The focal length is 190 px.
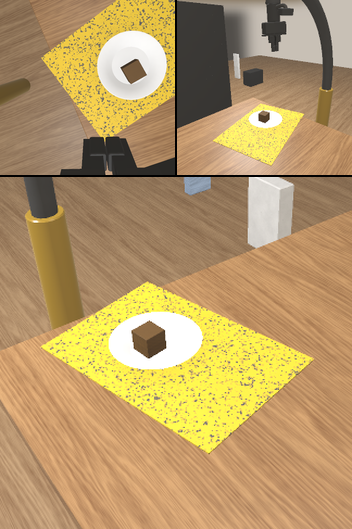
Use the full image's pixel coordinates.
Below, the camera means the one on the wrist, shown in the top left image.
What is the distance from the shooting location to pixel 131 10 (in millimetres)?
422

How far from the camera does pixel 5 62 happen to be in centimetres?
116.8

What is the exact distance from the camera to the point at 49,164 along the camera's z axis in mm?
1267

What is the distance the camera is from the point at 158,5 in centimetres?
41.6

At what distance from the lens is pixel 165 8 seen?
0.42 m

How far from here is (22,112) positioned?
3.990 ft

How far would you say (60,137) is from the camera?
1230 mm

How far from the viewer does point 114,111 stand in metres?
0.46

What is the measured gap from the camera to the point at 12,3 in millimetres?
1105
